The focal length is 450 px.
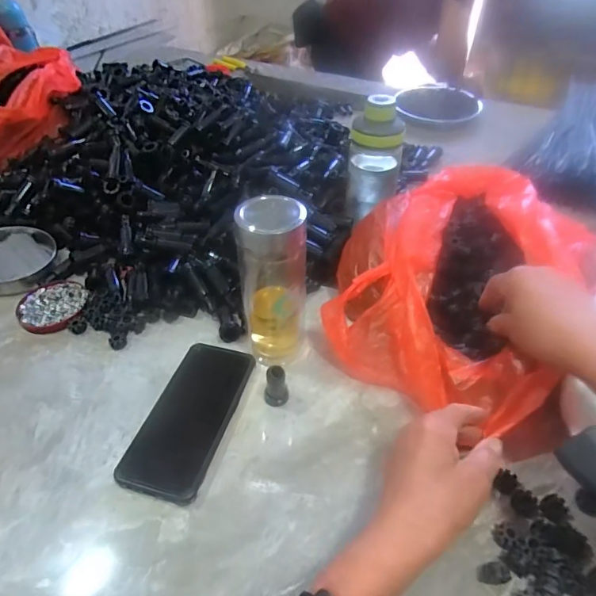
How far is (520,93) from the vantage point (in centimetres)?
178.4

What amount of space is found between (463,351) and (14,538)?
17.06 inches

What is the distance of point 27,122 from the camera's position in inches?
28.24

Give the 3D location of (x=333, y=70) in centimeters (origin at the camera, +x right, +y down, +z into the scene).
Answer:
(12.9, -83.0, 164.3)

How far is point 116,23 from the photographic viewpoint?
1459 mm

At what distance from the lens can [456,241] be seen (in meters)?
0.52

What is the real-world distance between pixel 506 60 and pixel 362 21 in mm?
631

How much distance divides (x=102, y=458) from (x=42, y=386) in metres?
0.12

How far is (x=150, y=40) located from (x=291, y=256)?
53.89 inches

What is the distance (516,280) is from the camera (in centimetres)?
38.0

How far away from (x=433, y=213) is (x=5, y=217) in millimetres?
586

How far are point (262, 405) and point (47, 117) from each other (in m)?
0.62

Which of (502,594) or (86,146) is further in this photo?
(86,146)

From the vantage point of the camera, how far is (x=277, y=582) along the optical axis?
0.34 m

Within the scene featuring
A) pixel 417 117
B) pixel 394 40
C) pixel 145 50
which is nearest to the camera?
pixel 417 117

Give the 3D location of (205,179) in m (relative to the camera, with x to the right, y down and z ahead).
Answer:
(-0.133, -0.171, 0.649)

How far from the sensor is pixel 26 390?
475 mm

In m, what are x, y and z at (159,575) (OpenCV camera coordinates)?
(-0.106, 0.214, 0.347)

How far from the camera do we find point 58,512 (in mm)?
385

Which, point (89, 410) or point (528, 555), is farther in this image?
point (89, 410)

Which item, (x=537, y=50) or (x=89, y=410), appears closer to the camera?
(x=89, y=410)

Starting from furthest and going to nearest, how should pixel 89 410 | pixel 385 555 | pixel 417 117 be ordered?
1. pixel 417 117
2. pixel 89 410
3. pixel 385 555

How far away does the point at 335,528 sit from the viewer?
0.37m
